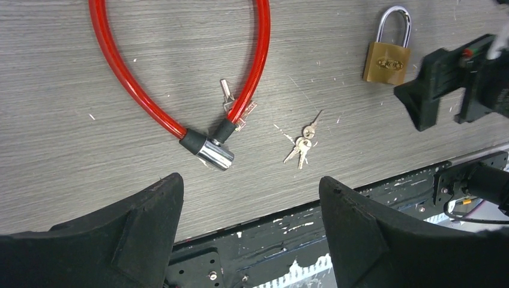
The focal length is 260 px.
**Pulling a string tight with the brass padlock as the anchor and the key @ (304, 144) as the far end, which way does it stretch in the image, left or right?**
left

**Nudge the key @ (304, 144) a little leftward in the picture: are the brass padlock and the key @ (304, 144) then closer together or further apart?**
further apart

**If the camera pans left, does the steel shackle leave the frame earlier or later than whatever is at the centre right now?**
earlier

